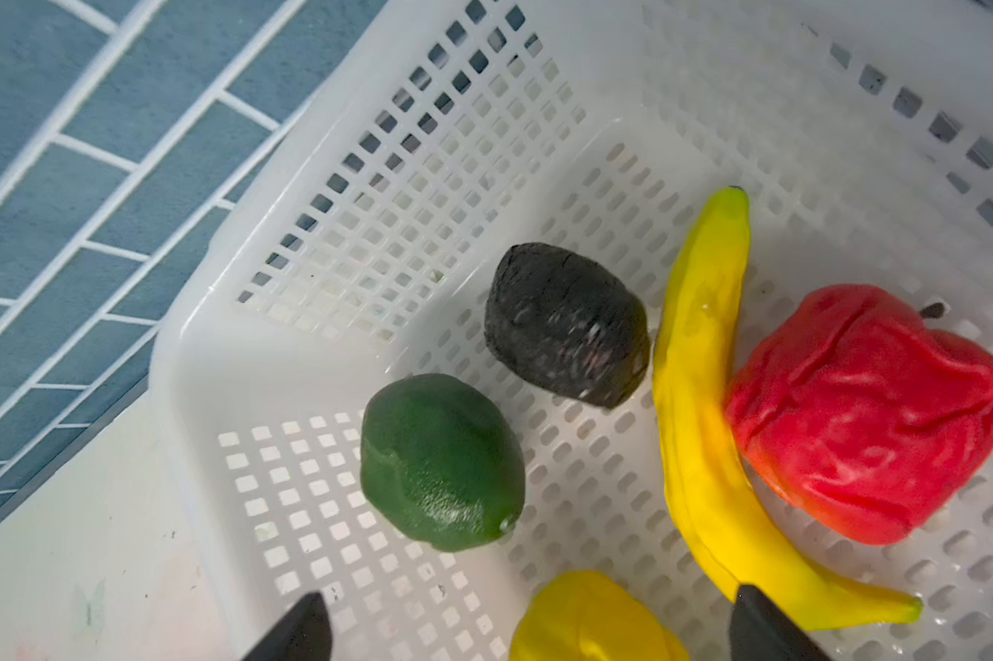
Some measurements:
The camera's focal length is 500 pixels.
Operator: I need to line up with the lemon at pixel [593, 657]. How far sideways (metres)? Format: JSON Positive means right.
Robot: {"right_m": 0.025}
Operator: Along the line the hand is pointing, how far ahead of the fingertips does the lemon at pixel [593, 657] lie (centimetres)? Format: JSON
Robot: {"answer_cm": 3.8}
